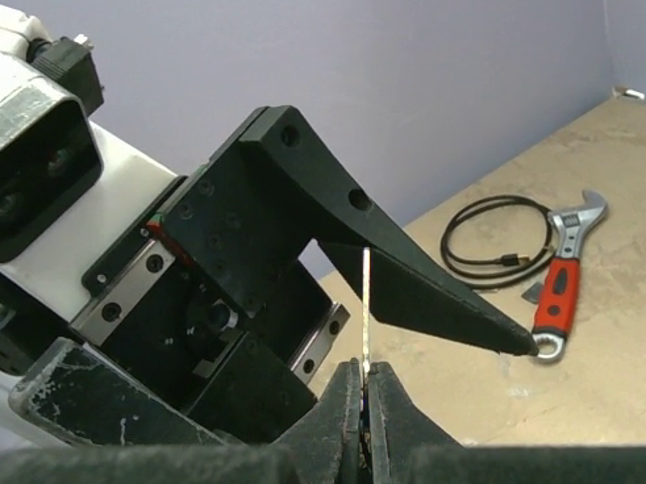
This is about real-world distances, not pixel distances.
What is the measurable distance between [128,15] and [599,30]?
0.656m

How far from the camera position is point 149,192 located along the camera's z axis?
19.0 centimetres

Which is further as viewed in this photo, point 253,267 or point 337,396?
point 253,267

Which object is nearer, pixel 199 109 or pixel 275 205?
pixel 275 205

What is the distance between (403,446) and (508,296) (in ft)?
1.828

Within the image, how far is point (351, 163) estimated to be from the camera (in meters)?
0.756

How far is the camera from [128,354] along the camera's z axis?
179 mm

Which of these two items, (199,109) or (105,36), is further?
(199,109)

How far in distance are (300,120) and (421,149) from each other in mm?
615

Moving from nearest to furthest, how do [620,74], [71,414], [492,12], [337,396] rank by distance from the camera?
[337,396]
[71,414]
[492,12]
[620,74]

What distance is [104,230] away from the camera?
7.10 inches

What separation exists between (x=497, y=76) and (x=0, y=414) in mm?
698

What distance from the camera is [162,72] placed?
0.630 meters

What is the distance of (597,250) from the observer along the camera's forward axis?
60.6cm

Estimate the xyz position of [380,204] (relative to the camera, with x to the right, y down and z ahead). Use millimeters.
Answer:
(82, -52, 794)

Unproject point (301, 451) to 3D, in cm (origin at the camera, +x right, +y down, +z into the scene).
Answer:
(-0.3, 3.1, 8.4)

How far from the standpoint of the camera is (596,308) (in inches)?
21.50

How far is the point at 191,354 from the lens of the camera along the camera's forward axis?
0.191m

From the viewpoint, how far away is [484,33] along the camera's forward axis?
758 millimetres

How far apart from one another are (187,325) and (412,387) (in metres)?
0.416

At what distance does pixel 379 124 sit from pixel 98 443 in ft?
2.109

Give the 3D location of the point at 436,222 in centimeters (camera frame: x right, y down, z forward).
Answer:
(15.5, -2.6, 77.1)

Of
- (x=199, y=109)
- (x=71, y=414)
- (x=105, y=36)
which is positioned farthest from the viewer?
(x=199, y=109)
